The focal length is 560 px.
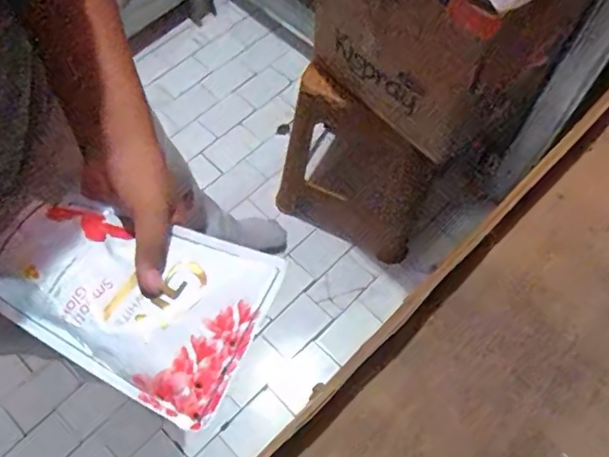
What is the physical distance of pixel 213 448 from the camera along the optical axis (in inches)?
46.01

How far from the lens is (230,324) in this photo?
0.397 m

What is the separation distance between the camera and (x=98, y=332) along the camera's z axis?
37.6 centimetres

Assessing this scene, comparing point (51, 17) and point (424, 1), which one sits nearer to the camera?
point (51, 17)

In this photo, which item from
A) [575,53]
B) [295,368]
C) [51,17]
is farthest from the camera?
[295,368]

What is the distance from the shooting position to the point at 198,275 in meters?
0.408

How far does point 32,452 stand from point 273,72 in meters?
1.155

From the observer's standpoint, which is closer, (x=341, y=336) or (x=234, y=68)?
(x=341, y=336)

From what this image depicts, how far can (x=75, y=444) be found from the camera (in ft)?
3.826

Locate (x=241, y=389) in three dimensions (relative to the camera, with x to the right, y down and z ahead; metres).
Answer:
(-0.143, 0.363, 1.251)

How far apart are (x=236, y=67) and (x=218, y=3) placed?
0.213 m

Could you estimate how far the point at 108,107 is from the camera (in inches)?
17.43

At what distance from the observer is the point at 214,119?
1.612m

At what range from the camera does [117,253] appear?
0.410 meters

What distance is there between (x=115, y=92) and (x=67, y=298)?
0.560 ft

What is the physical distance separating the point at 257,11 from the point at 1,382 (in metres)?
1.217

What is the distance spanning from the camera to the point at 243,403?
4.044 ft

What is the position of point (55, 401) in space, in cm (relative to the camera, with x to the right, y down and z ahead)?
(-54.1, 37.5, 119.4)

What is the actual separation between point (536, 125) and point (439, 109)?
0.385 meters

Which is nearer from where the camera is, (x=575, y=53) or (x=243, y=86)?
(x=575, y=53)

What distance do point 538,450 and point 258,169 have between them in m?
1.119

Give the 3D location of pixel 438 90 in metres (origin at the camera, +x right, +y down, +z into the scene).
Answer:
(0.207, -0.215, 0.871)

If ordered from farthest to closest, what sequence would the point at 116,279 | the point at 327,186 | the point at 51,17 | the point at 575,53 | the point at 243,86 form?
1. the point at 243,86
2. the point at 327,186
3. the point at 575,53
4. the point at 51,17
5. the point at 116,279
